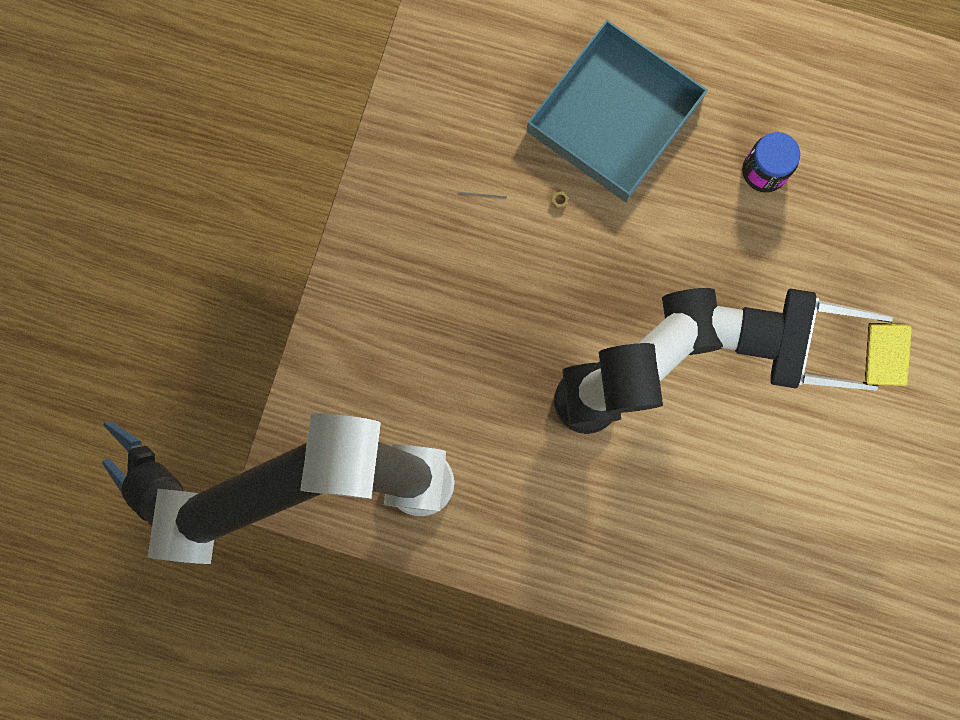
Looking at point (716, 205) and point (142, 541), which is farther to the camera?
point (142, 541)

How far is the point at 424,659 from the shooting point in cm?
277.2

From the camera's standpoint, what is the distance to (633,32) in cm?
208.2

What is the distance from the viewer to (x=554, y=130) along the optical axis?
80.90 inches

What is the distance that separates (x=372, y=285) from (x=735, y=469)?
0.669 metres

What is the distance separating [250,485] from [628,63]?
1.041m

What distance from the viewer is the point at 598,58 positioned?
81.60 inches

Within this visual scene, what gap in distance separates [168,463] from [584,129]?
1.354m

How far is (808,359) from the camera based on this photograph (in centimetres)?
200.0

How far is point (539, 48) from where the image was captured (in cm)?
207.9

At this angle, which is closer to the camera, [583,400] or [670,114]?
[583,400]

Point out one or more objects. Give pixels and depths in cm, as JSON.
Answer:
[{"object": "tray", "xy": [616, 110], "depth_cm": 205.9}]

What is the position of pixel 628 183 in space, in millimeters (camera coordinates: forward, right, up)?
(2041, 250, 297)

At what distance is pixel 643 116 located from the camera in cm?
205.8

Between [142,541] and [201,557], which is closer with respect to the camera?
[201,557]

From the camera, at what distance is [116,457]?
284.0cm

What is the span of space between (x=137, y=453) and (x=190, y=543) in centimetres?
17.7

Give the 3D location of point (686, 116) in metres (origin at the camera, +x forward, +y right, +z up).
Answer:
(2.011, 0.342, 0.403)
